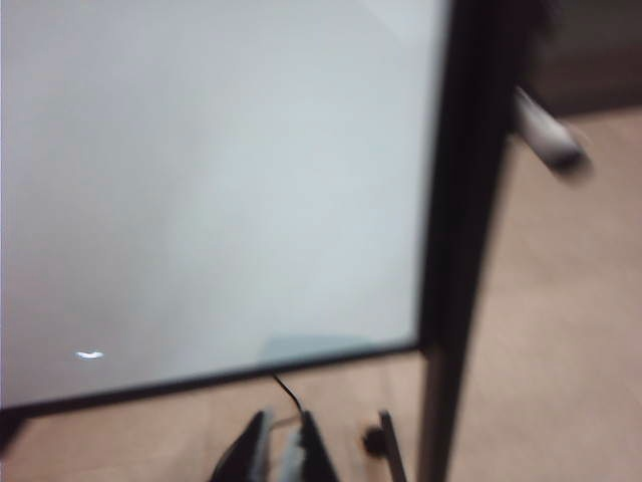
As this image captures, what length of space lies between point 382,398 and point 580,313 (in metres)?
0.570

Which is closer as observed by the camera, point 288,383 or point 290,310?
point 290,310

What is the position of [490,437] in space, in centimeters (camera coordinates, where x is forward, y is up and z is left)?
(95.8, -41.3, -34.1)

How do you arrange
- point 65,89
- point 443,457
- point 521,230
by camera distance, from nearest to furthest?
point 65,89, point 443,457, point 521,230

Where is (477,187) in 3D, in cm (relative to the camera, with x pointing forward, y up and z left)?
(23.4, 2.7, -7.7)

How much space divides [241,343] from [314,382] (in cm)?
84.0

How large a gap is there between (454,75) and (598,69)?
72.75 inches

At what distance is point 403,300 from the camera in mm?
307

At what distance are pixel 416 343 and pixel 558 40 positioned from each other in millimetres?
1669

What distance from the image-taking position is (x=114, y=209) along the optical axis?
235 mm

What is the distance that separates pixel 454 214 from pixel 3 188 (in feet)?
0.752

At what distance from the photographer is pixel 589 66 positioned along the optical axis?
1.685m

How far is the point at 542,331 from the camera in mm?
1152

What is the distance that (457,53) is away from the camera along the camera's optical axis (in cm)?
20.4

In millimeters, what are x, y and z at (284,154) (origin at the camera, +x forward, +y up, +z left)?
(228, 43, 21)

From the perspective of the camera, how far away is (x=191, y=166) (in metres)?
0.226

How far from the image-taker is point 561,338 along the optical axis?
1.133 m

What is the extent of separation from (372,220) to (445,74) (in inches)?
3.41

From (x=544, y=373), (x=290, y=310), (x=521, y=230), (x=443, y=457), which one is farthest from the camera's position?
(x=521, y=230)

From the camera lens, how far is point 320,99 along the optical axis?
213 millimetres

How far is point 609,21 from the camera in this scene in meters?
1.583

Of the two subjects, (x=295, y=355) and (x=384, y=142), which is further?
(x=295, y=355)

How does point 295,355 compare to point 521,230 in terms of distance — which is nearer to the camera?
point 295,355
